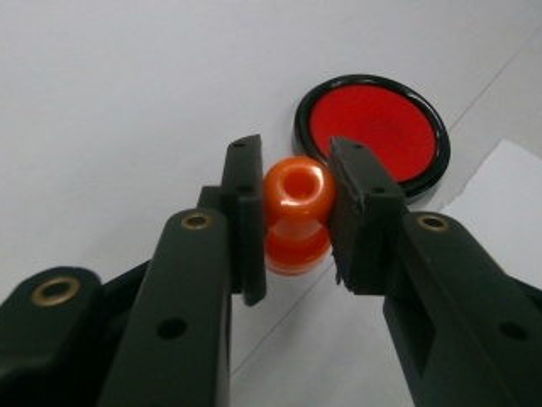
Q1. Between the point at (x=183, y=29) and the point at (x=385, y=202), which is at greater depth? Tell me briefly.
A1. The point at (x=183, y=29), I'd say.

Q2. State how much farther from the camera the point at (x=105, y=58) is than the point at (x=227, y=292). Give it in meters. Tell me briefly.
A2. Around 0.120 m, I think.

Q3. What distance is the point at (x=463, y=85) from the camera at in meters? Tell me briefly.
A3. 0.197 m, roughly.

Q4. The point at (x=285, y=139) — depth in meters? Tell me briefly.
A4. Estimated at 0.169 m.

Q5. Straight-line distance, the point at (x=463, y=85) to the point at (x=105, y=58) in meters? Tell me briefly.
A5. Best guess: 0.188 m.

